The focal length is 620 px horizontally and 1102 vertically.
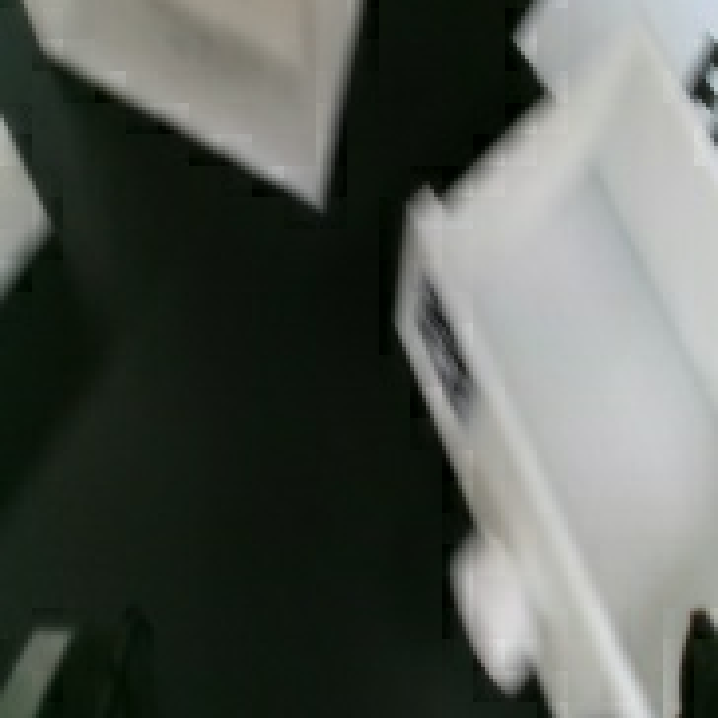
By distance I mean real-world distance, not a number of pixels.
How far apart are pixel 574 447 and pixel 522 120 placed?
0.072 meters

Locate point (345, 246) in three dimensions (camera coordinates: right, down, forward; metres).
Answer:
(-0.005, -0.021, 0.210)

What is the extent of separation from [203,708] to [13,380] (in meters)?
0.082

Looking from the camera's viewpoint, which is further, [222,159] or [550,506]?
[222,159]

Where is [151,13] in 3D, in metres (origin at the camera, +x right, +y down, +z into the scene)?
(-0.073, -0.068, 0.222)

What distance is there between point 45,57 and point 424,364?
0.144 m

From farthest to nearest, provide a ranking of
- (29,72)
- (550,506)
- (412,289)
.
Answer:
1. (29,72)
2. (412,289)
3. (550,506)

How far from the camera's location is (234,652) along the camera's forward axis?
0.181 metres

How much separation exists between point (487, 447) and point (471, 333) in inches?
0.75

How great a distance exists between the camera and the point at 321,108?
218 mm

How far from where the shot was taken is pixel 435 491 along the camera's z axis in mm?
194

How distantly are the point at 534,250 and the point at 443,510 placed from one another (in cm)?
6.1

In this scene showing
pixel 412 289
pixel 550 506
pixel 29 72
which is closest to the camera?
pixel 550 506

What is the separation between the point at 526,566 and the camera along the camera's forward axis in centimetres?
16.5

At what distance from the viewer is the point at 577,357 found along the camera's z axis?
0.665ft

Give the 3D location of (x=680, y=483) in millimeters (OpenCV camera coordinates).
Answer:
(103, 22, 196)

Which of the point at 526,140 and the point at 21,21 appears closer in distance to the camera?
the point at 526,140

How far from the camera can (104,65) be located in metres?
0.218

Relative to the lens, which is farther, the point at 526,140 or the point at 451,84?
the point at 451,84

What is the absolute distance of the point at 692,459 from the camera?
0.648ft

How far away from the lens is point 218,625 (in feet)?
0.598

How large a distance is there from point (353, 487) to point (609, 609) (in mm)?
80

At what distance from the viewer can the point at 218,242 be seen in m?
0.208
